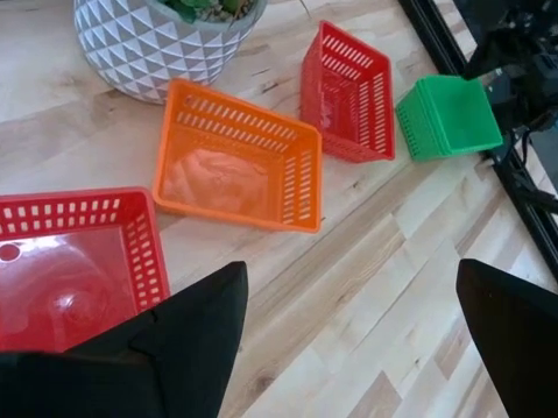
how far ahead of the gripper tips is the orange basket near (240, 154) along its axis
Answer in a sentence.
Answer: The orange basket near (240, 154) lies ahead of the gripper tips, along the gripper axis, by 11.8in.
How much do the fingers need to go left or right to get in line with the orange basket near (240, 154)? Answer in a sentence.
Answer: The lateral shift required before the jaws line up with the orange basket near (240, 154) is 3.7in to the left.
